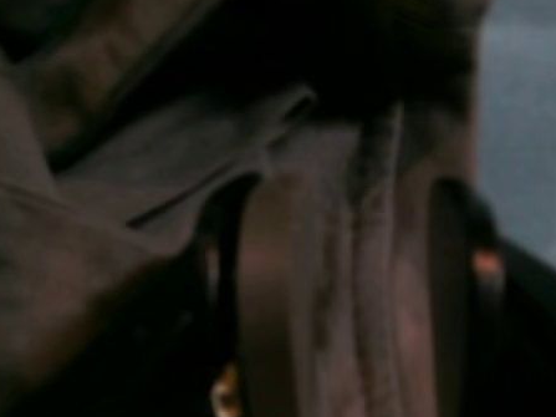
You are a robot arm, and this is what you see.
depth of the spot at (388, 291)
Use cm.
15.6
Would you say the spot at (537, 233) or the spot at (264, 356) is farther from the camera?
spot at (537, 233)
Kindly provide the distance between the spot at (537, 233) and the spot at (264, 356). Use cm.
9.4
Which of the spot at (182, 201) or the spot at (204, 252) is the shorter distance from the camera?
spot at (204, 252)
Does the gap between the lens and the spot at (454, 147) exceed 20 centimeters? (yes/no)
No
